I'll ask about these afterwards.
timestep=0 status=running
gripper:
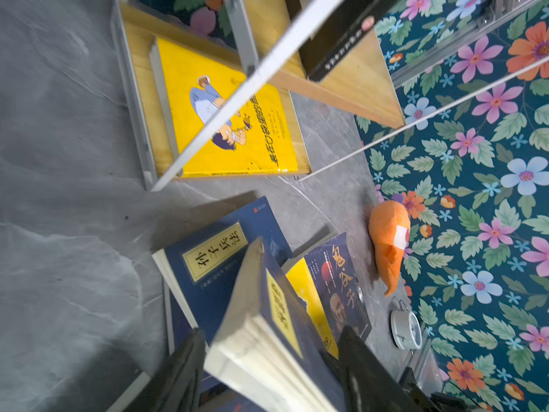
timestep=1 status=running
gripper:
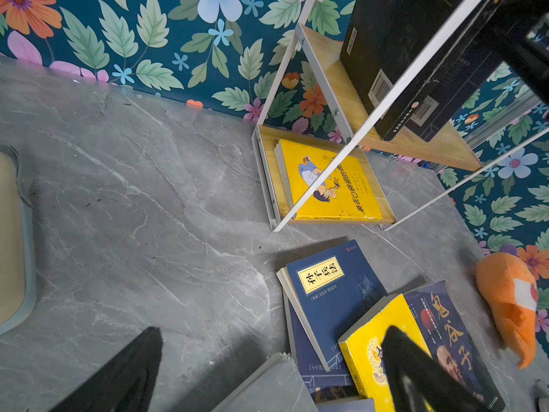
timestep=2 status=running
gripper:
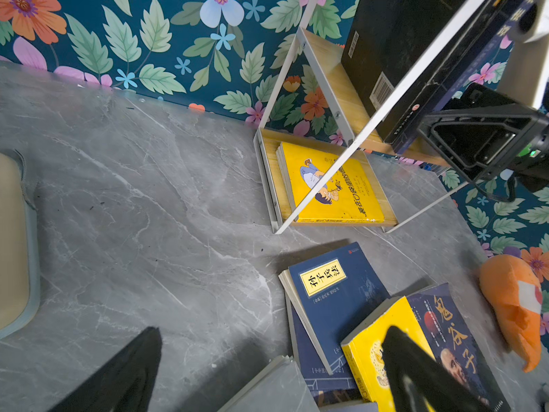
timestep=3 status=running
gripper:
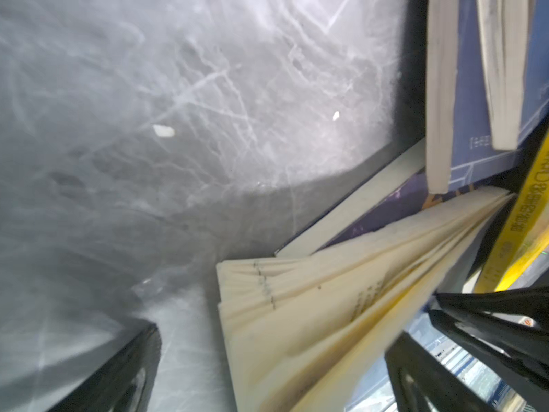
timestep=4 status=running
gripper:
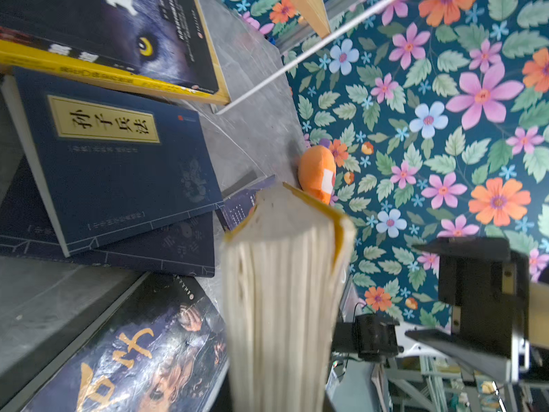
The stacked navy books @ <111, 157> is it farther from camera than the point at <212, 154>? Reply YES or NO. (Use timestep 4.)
NO.
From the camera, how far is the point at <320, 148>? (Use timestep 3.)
4.0in.
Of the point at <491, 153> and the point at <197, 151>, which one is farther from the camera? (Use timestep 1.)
The point at <491, 153>.
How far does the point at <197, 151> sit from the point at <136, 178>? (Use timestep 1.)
4.3in.
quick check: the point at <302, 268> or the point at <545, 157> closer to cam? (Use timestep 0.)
The point at <302, 268>.
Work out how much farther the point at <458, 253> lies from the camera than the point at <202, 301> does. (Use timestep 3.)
0.9in.
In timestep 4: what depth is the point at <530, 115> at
21.7in.
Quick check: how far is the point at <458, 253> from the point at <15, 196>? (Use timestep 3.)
7.2in.
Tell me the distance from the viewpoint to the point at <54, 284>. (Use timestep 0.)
7.6in.
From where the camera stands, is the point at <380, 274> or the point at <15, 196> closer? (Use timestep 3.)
The point at <15, 196>.
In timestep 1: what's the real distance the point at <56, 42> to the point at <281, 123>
16.2in.
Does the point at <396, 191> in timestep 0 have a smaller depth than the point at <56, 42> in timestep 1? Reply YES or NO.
NO.
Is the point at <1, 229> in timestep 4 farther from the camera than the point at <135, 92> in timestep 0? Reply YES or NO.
NO.
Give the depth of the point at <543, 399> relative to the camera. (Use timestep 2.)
18.4in.
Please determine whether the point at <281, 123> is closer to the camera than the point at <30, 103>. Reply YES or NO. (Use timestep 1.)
NO.
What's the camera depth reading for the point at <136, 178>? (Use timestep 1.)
13.1in.
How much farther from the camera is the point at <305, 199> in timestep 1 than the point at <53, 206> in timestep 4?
5.7in.
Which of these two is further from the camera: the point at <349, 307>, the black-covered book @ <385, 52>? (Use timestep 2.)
The point at <349, 307>.
